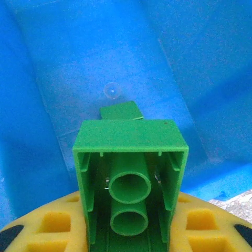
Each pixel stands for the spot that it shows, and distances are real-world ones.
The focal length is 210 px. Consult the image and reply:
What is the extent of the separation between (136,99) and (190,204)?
133 millimetres

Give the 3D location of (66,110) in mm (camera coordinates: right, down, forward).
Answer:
(-55, -14, 189)

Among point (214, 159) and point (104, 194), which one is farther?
point (214, 159)

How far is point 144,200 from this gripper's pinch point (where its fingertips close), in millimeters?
16

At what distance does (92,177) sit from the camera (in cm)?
7.6

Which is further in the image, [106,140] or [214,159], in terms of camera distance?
[214,159]

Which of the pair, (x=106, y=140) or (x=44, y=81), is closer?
(x=106, y=140)

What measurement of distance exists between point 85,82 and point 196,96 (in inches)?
4.04

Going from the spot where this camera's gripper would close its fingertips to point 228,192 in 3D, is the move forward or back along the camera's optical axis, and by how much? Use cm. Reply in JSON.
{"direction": "forward", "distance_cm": 5.2}

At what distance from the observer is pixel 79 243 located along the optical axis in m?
0.064

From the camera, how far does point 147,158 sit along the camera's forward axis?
0.083 meters

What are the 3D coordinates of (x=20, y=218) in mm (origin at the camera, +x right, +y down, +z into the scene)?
(-35, 31, 68)

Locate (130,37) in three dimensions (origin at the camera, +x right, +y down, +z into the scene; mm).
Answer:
(4, -90, 207)

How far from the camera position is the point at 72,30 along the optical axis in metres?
0.204

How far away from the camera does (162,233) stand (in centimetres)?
7.7

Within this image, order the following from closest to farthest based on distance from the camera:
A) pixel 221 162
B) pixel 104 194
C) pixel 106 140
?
1. pixel 106 140
2. pixel 104 194
3. pixel 221 162

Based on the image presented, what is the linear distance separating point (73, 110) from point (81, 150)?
5.31 inches

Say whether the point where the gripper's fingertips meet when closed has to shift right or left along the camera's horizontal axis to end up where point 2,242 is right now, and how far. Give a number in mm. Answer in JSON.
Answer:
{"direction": "left", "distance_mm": 35}

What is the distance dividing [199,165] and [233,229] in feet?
0.428

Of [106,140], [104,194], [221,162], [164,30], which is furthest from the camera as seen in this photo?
[164,30]

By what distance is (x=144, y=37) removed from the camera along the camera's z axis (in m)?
0.208

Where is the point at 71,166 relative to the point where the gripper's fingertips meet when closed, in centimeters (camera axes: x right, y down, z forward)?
(-4.8, 0.1, 8.8)

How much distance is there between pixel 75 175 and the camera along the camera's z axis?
0.179 meters

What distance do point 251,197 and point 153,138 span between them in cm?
17.7

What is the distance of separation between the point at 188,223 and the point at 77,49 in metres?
0.184

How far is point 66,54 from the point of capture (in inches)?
7.80

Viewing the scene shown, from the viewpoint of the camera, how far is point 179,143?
6.3cm
